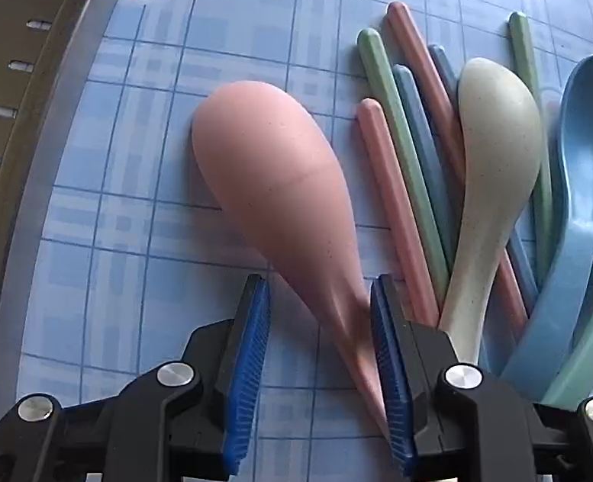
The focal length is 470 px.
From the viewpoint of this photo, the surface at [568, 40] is 17.6 cm away.
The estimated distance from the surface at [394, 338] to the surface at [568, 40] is 17.2 cm.
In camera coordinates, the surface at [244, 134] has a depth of 12.1 cm.
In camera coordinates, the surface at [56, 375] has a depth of 11.8 cm.
